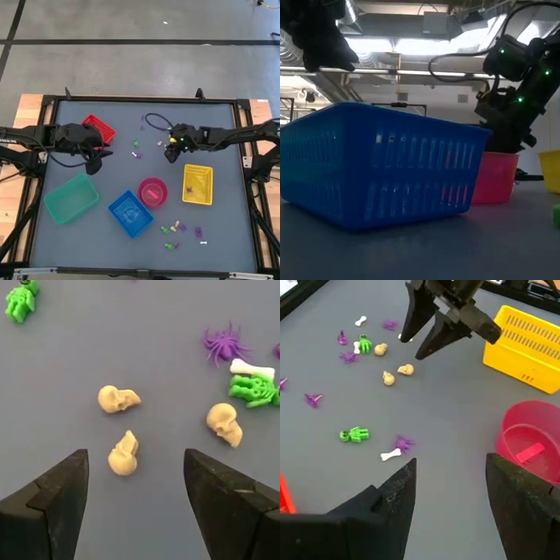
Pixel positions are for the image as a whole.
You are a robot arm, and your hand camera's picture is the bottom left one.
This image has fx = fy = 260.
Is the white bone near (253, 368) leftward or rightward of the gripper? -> right
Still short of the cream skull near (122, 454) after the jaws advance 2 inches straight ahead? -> no
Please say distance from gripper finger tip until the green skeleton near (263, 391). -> 8.6 centimetres
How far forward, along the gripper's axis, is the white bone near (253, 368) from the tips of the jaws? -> 5.5 centimetres
